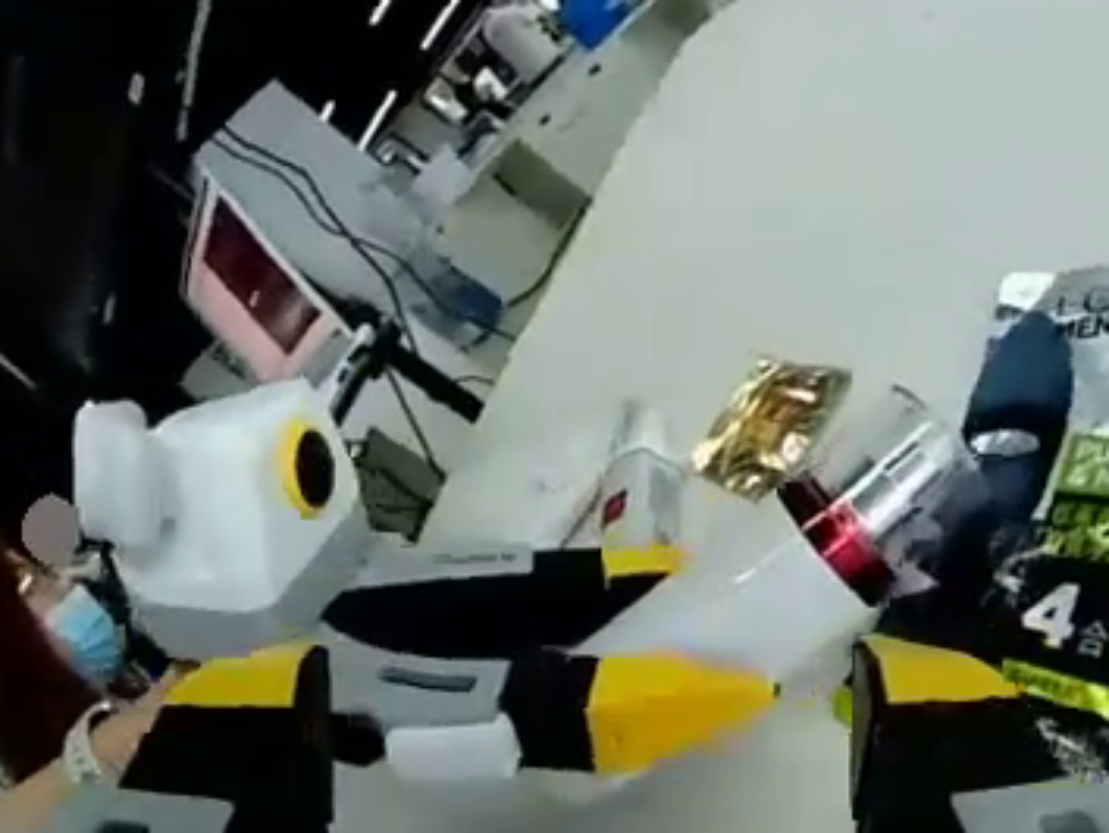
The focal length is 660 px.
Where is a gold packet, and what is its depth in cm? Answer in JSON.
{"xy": [778, 411], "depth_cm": 27.3}
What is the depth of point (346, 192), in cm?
426.9
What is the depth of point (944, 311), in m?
0.22
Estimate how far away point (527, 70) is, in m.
4.47
